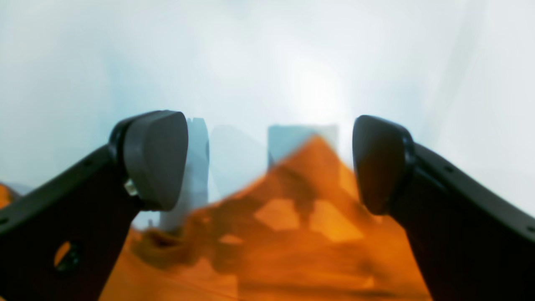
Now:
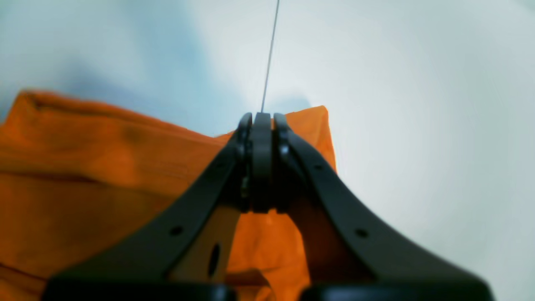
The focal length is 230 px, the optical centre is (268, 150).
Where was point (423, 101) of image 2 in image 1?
out of view
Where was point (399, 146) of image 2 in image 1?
out of view
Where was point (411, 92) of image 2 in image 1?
out of view
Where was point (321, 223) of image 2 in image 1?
on the gripper
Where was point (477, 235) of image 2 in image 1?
out of view
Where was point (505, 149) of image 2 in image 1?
out of view
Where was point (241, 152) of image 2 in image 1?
on the gripper
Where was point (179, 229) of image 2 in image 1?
on the gripper
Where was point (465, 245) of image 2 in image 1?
out of view
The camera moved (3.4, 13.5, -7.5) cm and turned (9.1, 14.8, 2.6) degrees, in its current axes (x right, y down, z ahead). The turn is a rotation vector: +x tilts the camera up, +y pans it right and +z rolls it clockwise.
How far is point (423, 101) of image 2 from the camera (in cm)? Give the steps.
Match in image 1: out of view, so can't triangulate
Depth by eye ≈ 20.5 cm
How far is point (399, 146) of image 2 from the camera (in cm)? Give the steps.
Match in image 1: out of view, so can't triangulate
Depth by eye ≈ 20.3 cm
